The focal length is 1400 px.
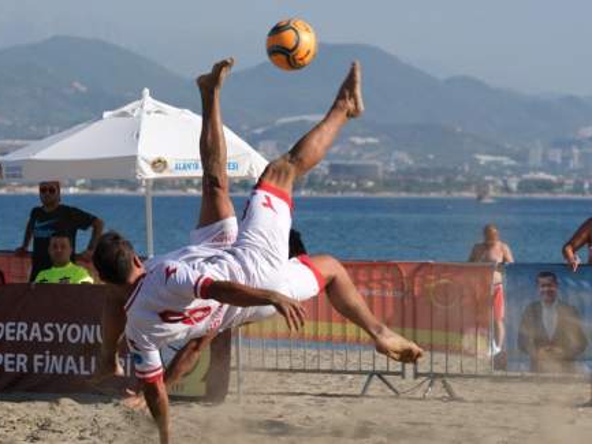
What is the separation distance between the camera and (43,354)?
1160 centimetres

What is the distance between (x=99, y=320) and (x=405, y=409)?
2581mm

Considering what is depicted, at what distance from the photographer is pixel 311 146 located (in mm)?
8385

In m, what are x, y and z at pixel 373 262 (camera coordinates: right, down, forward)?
(0.67, 0.35, 12.08)

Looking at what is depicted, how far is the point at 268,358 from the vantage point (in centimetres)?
1295

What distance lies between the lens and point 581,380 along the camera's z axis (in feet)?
37.6

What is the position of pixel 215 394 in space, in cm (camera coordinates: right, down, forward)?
(-66, 140, 1139)

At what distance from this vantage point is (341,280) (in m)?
8.33

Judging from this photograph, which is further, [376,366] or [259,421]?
[376,366]

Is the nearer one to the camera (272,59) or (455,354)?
(272,59)

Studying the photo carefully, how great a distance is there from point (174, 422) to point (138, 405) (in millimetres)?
1016

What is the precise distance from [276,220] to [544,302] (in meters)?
4.12

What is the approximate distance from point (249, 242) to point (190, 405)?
3.57 m

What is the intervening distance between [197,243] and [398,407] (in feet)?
11.1

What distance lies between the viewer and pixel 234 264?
7.87 metres

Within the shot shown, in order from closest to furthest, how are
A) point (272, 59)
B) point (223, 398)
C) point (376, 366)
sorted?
point (272, 59)
point (223, 398)
point (376, 366)

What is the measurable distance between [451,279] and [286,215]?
13.0 feet

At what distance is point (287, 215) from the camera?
8172mm

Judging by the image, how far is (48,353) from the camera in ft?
38.0

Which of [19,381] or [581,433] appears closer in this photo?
[581,433]

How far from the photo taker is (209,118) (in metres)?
9.12

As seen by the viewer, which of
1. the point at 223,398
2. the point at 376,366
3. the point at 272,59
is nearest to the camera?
the point at 272,59

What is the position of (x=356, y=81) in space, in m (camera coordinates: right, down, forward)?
(0.38, -0.89, 8.87)
